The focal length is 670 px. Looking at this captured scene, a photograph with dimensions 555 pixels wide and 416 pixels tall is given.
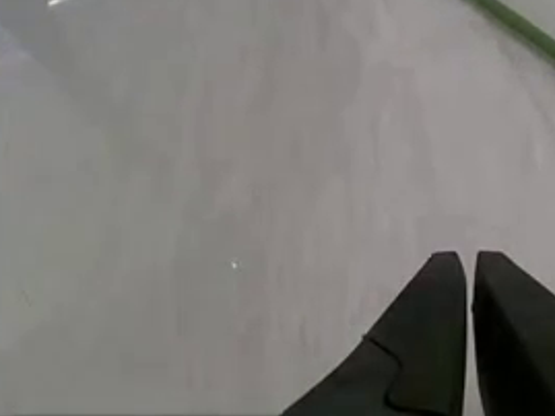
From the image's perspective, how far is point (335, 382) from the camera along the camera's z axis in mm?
65

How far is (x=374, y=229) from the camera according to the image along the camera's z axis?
0.545ft

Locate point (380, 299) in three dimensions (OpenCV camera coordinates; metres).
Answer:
(0.024, 0.021, 0.155)

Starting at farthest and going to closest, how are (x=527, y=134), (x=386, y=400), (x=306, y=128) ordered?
(x=306, y=128) → (x=527, y=134) → (x=386, y=400)

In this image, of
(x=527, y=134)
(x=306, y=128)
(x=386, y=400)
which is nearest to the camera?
(x=386, y=400)

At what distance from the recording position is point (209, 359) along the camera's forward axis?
16.4 cm

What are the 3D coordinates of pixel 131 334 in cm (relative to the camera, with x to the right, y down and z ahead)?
(-3.5, 3.1, 17.6)

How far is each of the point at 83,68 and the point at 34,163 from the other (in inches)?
1.57

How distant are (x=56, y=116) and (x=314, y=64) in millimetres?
88

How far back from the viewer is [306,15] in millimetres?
219

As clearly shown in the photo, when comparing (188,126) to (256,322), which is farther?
(188,126)

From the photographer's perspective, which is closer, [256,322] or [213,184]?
[256,322]

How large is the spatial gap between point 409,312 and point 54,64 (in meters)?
0.205

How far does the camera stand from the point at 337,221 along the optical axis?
6.74 inches

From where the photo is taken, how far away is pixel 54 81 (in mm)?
246

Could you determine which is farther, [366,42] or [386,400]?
[366,42]

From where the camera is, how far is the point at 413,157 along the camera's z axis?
17.3cm

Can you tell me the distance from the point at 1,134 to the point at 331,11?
11.6 cm

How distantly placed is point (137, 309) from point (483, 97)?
0.106 meters

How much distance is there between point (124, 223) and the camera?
198 millimetres

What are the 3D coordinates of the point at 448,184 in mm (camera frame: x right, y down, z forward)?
(44, -6, 165)

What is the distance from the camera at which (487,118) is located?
171 mm
